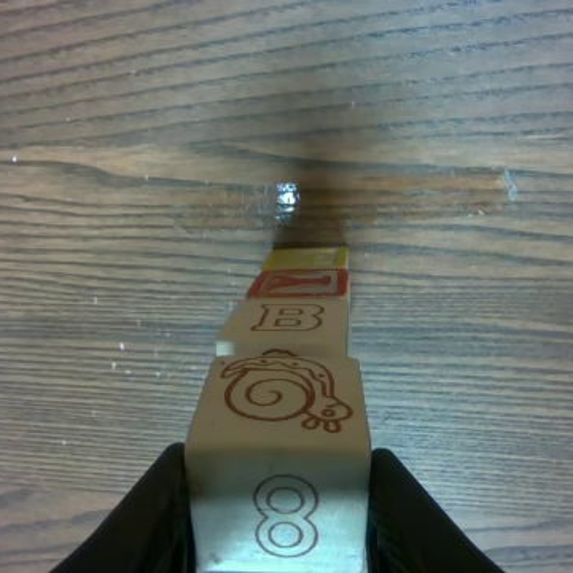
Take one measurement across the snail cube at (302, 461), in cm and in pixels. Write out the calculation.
Physical size ≈ 2.9 cm
Edges: (187, 461), (370, 461)
Size in pixels = 370 - 187 = 183 px
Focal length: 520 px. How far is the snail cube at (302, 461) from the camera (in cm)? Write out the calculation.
Depth = focal length · physical size / size in pixels = 520 · 2.9 / 183 = 8.2 cm
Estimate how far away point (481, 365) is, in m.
0.211
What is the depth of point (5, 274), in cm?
22.3
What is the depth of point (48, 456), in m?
0.249
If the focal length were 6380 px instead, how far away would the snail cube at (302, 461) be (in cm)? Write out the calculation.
Depth = focal length · physical size / size in pixels = 6380 · 2.9 / 183 = 101.1 cm
